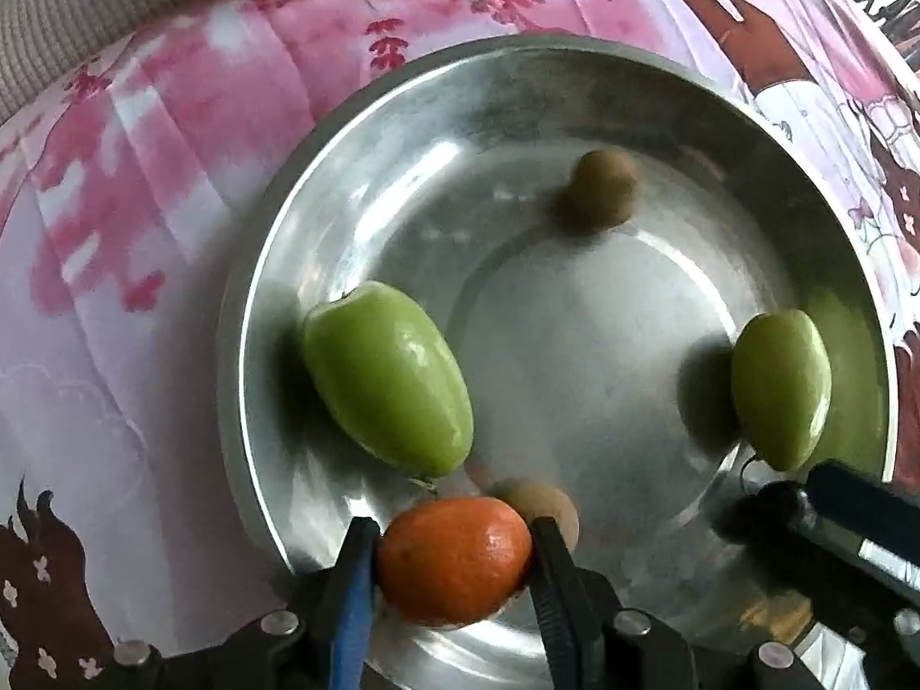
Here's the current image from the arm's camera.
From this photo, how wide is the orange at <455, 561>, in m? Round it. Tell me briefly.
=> The orange at <455, 561> is approximately 0.03 meters in width.
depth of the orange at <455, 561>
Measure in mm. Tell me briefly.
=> The z-distance from the camera to the orange at <455, 561> is 99 millimeters.
